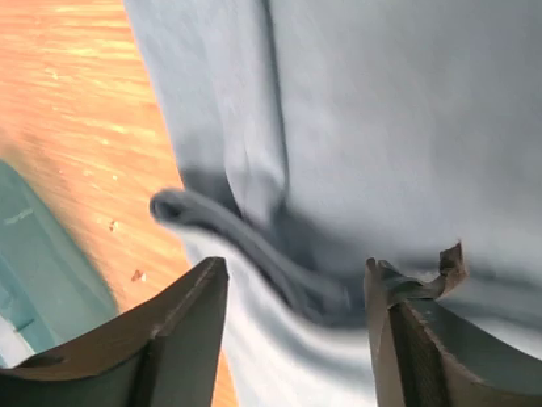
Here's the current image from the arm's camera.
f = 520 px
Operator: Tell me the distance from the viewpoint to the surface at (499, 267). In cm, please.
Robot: 16.3 cm
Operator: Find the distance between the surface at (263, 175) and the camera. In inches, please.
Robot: 8.6 in
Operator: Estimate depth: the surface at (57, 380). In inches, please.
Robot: 2.0 in
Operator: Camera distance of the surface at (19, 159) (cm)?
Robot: 44.5 cm
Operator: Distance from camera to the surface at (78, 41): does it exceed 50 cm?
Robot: No
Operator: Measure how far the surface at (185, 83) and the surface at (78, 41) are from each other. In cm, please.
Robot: 10.0 cm
